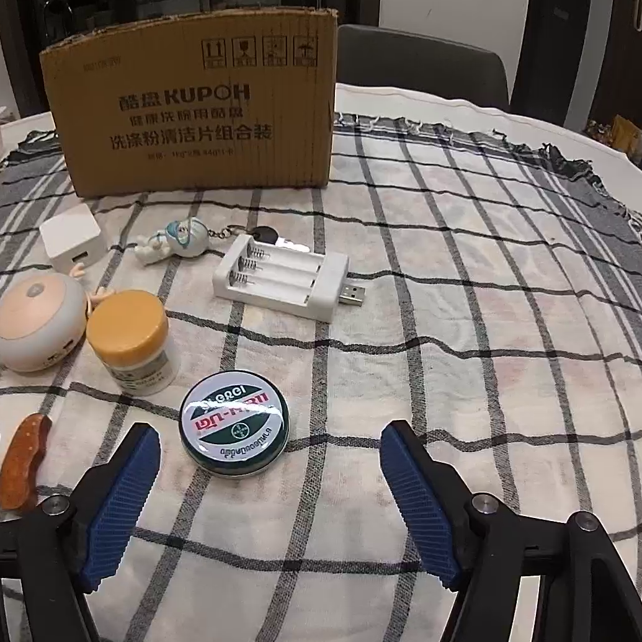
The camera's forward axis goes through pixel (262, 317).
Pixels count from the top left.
### Tell me the x, y and z of the round cream gadget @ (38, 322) as seen from the camera, in m, with x right, y up, z backward.
(-0.130, 0.003, -0.187)

### position of the yellow-lidded jar wrt camera, x right, y up, z backward, units m?
(-0.065, -0.003, -0.168)

